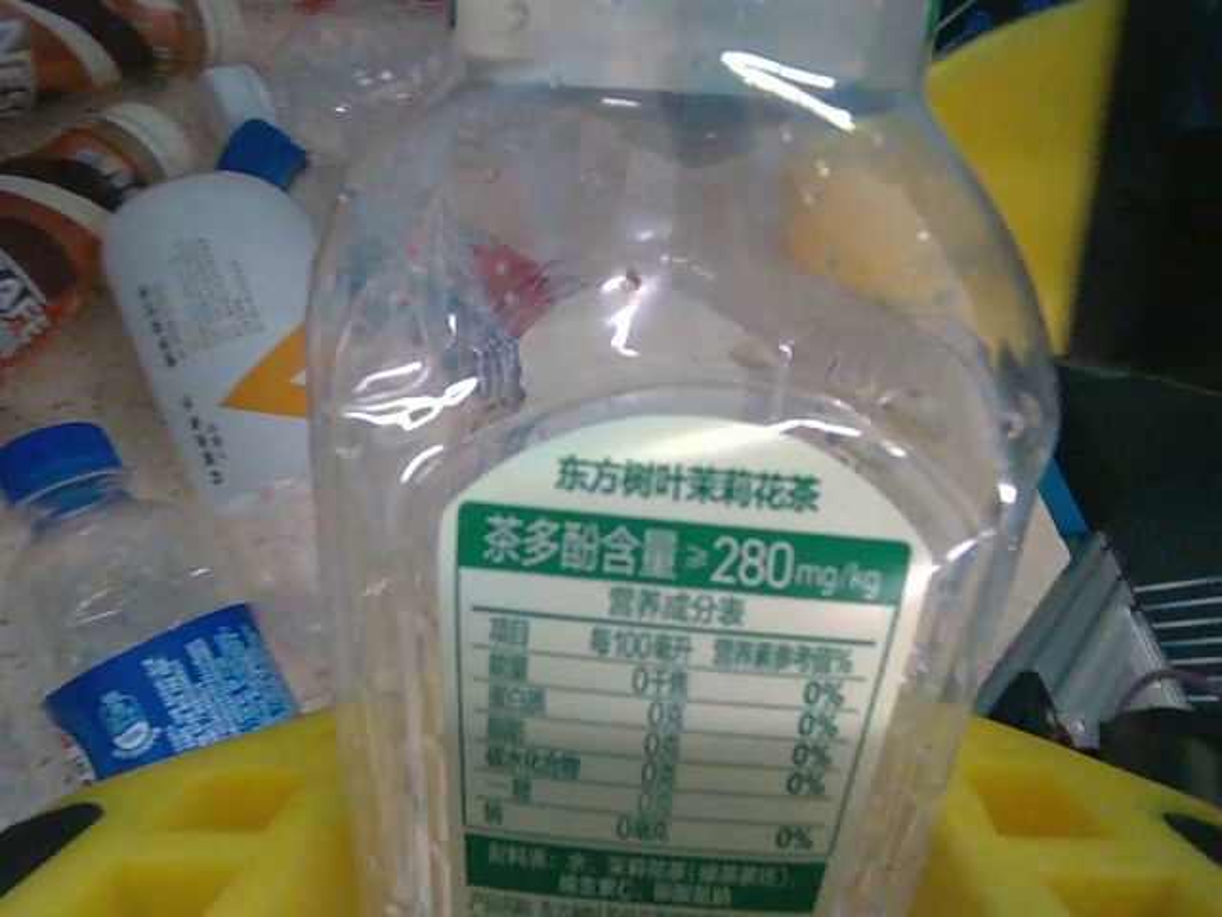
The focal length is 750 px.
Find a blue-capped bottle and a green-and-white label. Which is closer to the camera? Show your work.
Blue-capped bottle: at (159, 667), depth ≈ 19.6 cm
Green-and-white label: at (680, 597), depth ≈ 5.0 cm
Depths: 5.0 < 19.6
Closer: green-and-white label
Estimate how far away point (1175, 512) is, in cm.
61.6
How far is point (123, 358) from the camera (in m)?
0.262
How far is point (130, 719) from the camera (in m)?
0.190
